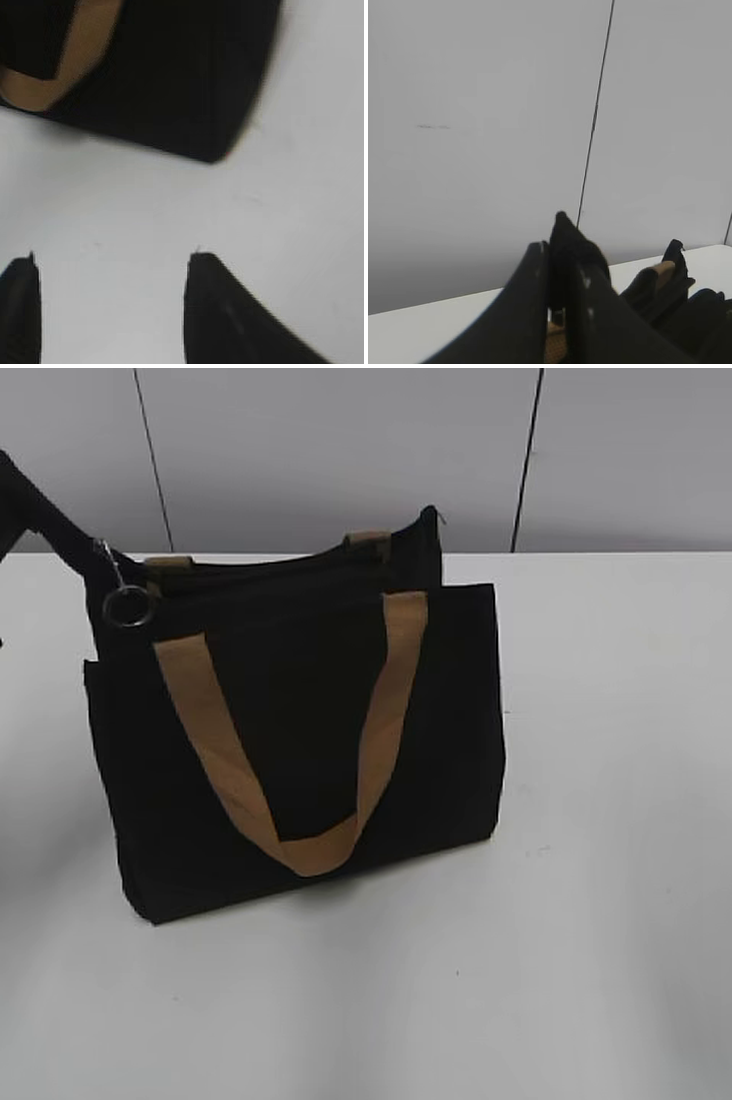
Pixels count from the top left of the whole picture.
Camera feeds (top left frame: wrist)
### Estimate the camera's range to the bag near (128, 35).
33.9 centimetres

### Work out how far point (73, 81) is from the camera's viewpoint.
37.6 centimetres

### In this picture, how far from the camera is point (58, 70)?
36.9 centimetres

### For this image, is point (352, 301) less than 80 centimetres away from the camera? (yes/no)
yes

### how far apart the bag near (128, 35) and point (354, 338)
23.3 centimetres

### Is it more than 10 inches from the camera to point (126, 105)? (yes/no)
yes

